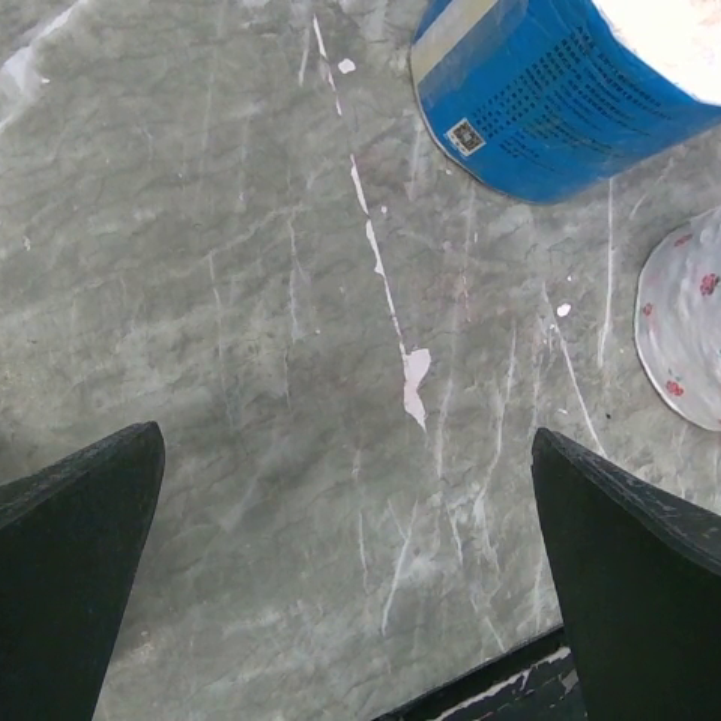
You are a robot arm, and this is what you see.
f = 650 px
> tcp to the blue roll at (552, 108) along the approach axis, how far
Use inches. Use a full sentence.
Looking down the gripper's axis, the fingertips are behind the blue roll at (552, 108) by 5.1 in.
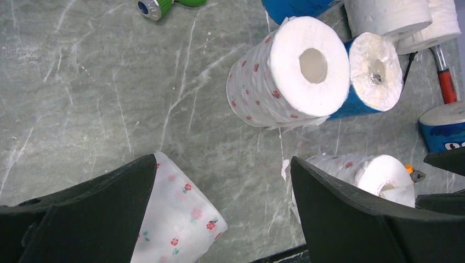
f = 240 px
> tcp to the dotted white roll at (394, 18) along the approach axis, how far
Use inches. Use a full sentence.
Looking down the gripper's axis, the fingertips are behind the dotted white roll at (394, 18) by 11.3 in.
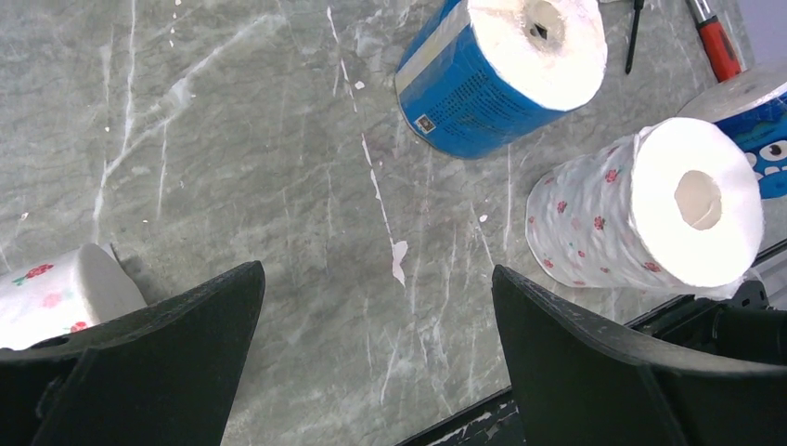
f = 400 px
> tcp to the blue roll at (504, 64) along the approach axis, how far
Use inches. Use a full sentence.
Looking down the gripper's axis, the fingertips are behind the blue roll at (504, 64) by 5.2 in.
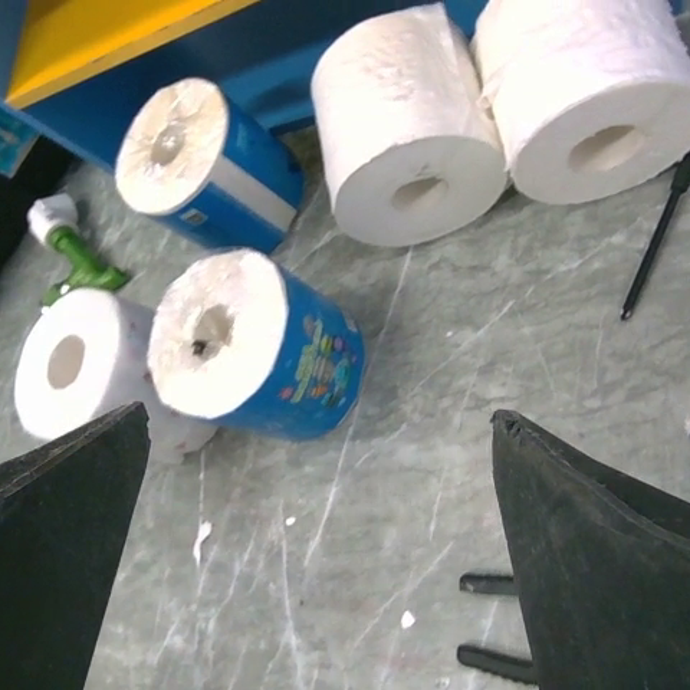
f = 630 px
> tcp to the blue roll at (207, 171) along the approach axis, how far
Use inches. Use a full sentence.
Looking down the gripper's axis, the fingertips are behind the blue roll at (207, 171) by 11.1 in.
